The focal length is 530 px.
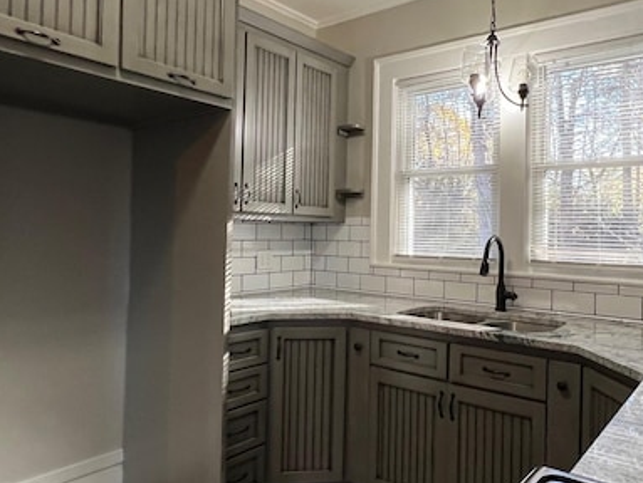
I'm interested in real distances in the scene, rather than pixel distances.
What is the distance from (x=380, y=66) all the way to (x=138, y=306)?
1925 millimetres

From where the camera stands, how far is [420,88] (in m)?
3.05

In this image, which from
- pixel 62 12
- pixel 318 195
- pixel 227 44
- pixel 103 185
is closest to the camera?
pixel 62 12

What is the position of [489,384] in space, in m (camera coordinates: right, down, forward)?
(0.67, 0.57, 2.07)

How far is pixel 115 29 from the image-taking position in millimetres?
1771

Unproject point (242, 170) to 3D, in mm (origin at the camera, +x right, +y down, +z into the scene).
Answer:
(-390, -369, 2794)

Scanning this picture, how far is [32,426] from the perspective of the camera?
2449 millimetres

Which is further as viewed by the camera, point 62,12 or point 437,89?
point 437,89

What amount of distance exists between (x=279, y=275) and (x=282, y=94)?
1097 millimetres

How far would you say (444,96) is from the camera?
2969mm

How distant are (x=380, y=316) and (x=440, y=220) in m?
0.81

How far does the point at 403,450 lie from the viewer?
2.36 m

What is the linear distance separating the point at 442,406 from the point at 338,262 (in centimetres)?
138

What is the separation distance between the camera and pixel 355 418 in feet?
8.32

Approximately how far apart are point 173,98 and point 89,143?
27.2 inches

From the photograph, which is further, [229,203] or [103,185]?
[103,185]

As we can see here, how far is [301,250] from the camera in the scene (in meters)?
3.50

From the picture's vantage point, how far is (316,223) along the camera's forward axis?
138 inches

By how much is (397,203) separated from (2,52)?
2068 millimetres

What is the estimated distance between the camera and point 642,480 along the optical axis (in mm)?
816

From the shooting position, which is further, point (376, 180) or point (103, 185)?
point (376, 180)

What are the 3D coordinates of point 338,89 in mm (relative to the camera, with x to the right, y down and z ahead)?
(115, -948, 3289)

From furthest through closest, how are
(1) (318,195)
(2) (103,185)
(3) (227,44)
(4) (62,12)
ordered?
(1) (318,195), (2) (103,185), (3) (227,44), (4) (62,12)
